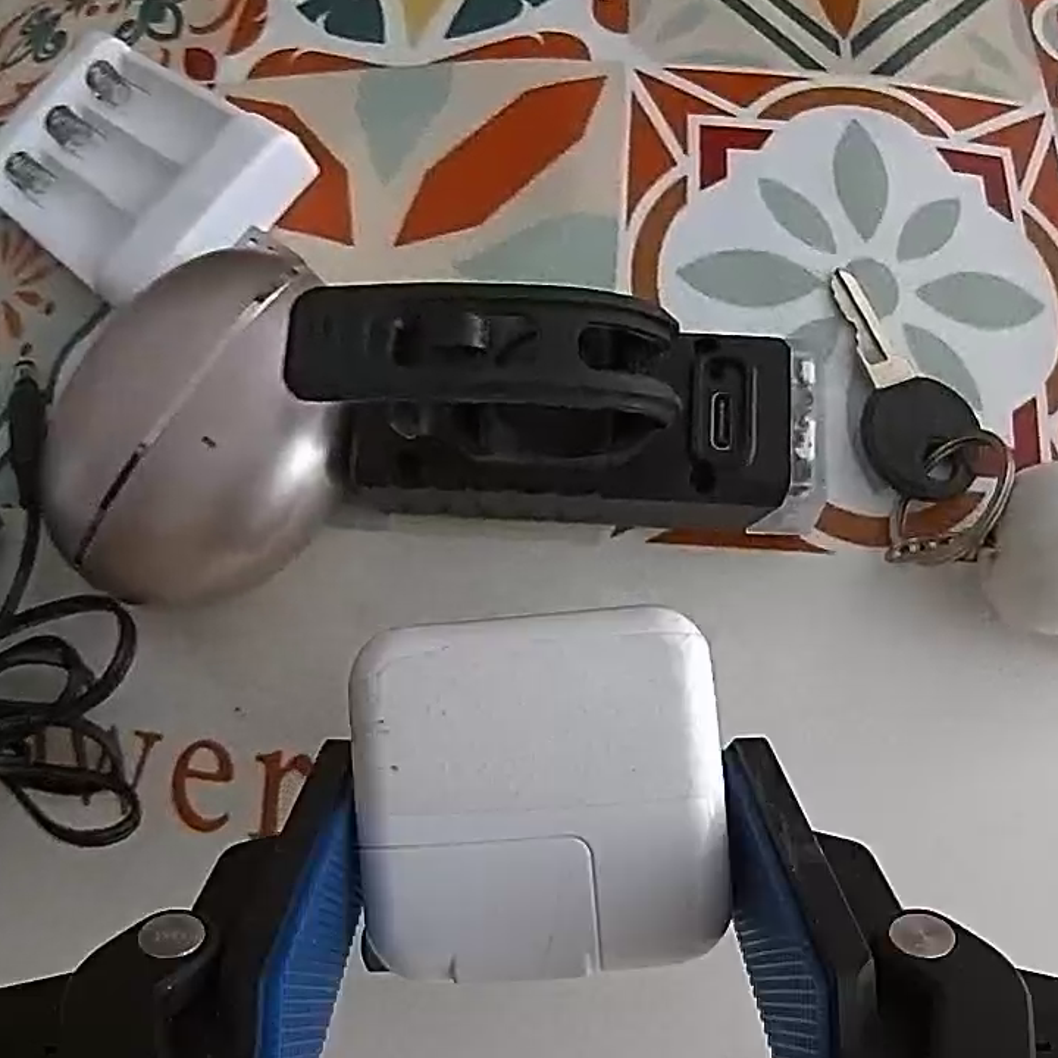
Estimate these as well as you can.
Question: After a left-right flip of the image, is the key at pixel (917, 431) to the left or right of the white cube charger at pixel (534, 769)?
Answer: left

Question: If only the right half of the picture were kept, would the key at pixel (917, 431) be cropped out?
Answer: no

